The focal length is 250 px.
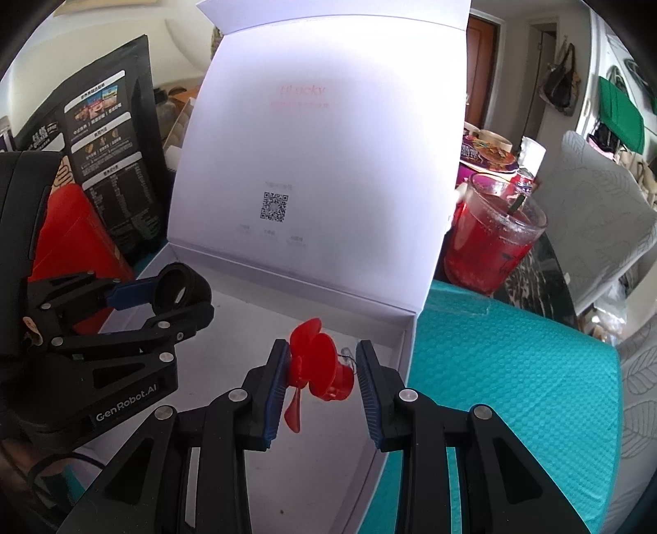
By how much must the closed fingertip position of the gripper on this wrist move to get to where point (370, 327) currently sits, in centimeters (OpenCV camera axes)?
(3.3, -0.3, 4.9)

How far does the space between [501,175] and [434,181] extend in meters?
0.171

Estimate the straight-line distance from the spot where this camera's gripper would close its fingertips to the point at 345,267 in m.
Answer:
0.055

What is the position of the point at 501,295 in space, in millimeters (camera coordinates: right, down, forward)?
(202, 17, 235)

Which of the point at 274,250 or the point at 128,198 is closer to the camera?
the point at 274,250

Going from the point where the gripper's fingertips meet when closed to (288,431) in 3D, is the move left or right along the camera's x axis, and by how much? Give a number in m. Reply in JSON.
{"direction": "left", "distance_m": 0.026}

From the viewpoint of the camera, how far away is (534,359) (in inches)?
6.50

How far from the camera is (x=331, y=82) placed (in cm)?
13.3

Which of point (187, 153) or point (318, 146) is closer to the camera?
point (318, 146)

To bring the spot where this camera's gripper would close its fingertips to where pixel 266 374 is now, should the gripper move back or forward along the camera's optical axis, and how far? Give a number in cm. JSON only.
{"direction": "back", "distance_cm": 4.0}

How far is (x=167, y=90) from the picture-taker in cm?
28.6

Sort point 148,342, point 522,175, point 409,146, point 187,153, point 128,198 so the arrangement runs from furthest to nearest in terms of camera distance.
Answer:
point 522,175, point 128,198, point 187,153, point 409,146, point 148,342

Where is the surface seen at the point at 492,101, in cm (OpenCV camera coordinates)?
(213.8, -225.9, 203.7)

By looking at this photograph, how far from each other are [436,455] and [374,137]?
15.8cm

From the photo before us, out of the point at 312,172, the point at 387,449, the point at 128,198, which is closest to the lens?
the point at 387,449

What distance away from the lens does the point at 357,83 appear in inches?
5.06

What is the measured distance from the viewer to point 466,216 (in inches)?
7.70

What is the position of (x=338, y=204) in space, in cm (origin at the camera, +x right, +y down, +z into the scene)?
(1.0, -4.7, 15.0)

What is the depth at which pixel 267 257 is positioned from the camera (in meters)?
0.173

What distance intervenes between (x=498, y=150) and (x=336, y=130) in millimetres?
276

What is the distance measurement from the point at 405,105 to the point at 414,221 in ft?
0.247

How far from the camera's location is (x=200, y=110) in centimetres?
16.6

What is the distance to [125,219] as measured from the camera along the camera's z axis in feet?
0.721

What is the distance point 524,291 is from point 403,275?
8.58 inches

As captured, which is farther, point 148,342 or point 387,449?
point 148,342

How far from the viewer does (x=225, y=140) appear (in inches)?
6.46

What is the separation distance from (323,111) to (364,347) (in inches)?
5.69
